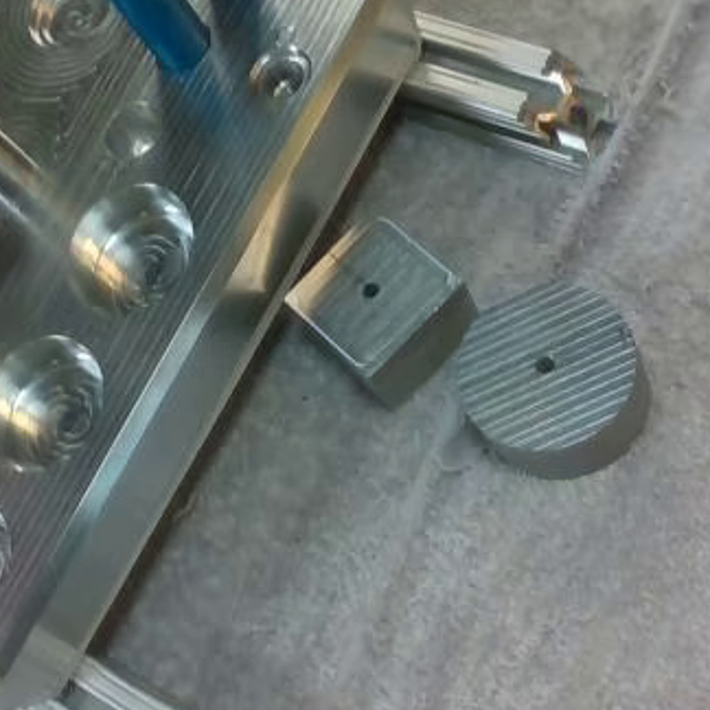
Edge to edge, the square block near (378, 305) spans 4.8 centimetres.
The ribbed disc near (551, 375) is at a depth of 36.3 centimetres.
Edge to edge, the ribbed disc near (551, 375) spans 4.9 centimetres.
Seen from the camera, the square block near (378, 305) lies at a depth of 38.8 centimetres.
